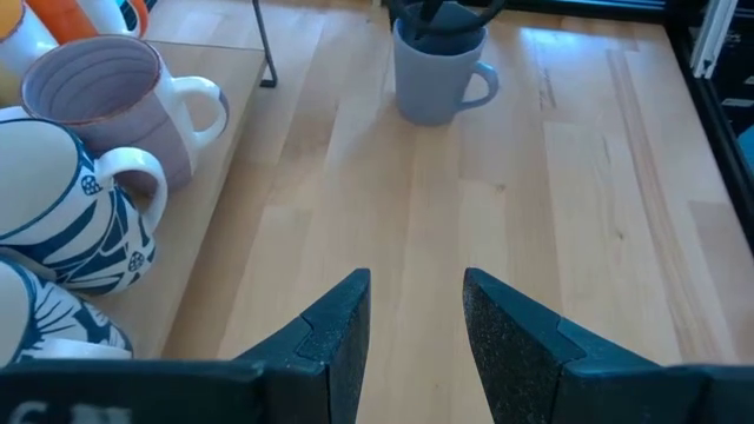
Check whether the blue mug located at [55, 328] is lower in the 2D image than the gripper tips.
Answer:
yes
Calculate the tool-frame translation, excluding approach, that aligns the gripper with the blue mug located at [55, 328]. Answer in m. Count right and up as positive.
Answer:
(-0.167, -0.058)
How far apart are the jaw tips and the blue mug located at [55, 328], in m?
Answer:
0.185
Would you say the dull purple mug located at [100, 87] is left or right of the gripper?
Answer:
left
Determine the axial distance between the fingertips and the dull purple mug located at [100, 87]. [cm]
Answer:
20.1
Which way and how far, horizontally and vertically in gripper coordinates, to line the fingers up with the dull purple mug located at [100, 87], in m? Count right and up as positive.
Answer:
(-0.221, 0.049)
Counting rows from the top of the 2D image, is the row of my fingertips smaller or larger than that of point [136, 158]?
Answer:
larger
